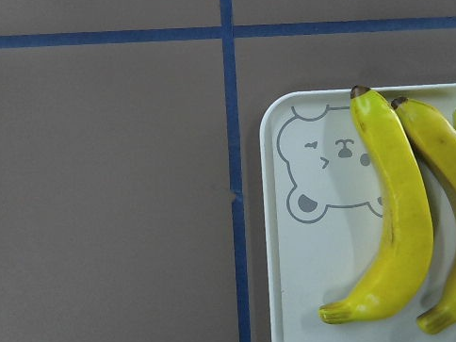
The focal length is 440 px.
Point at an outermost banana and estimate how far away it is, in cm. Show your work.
Position in the image: (398, 271)
Opposite edges: (369, 319), (399, 122)
Apparent size = sqrt((399 - 369)^2 + (319 - 122)^2) = 199 px
Real size ≈ 16.0 cm
Depth = focal length * real size / apparent size = 440 * 16.0 / 199 = 35.4 cm
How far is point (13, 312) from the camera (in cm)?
35.7
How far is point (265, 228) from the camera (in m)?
0.36
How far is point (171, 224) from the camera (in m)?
0.36
